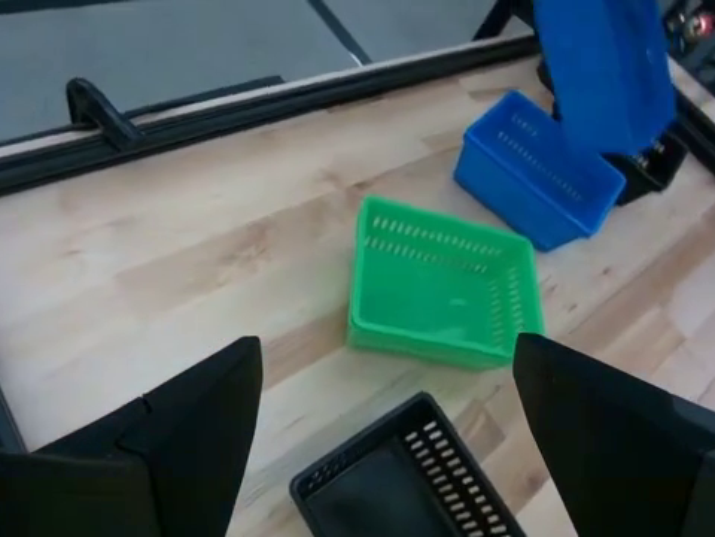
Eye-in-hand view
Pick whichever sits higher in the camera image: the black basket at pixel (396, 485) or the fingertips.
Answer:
In the camera image, the fingertips appear higher than the black basket at pixel (396, 485).
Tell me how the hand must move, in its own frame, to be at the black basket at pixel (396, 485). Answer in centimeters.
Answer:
It's 2.6 cm right, 20.2 cm down and 17.2 cm forward.
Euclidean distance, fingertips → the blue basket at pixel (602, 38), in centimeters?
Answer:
44.5 cm from the fingertips.
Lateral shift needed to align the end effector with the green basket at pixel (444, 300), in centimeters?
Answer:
7.7 cm right, approximately.
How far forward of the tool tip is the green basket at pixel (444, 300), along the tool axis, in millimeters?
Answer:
About 298 mm along the axis.
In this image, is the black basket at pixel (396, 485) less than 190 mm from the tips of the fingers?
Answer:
no
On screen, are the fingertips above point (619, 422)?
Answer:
Yes.
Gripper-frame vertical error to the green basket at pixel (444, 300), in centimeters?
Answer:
Move 11.3 cm down.
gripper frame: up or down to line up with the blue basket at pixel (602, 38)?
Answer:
In the end effector's frame, the vertical direction toward the blue basket at pixel (602, 38) is up.
